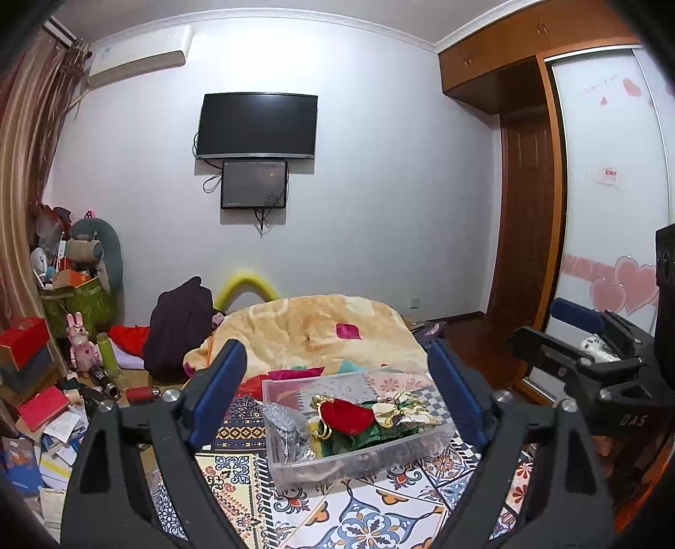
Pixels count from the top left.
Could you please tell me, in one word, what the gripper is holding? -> Nothing
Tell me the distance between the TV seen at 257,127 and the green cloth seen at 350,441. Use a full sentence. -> A straight line from the TV seen at 257,127 to the green cloth seen at 350,441 would be 1.595 m long.
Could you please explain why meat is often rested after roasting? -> Resting lets the juices settle back through the meat, so less is lost when it is carved.
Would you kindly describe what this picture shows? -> A cluttered room with black robot arms or grippers in front of a clear plastic bin of fabric items on a patterned surface, with a yellowish blanket behind it and two screens on the white wall.
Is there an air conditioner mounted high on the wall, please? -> Yes, there is.
